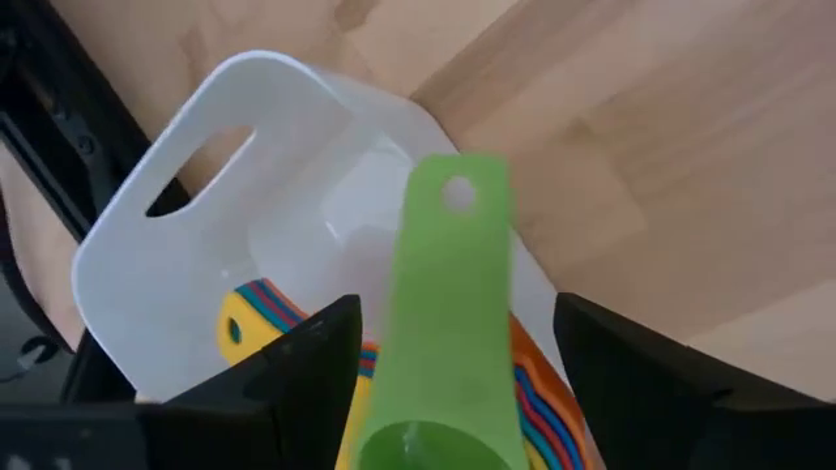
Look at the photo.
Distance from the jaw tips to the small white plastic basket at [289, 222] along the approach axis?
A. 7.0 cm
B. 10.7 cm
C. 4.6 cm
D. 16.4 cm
B.
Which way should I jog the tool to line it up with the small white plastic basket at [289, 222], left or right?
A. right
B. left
B.
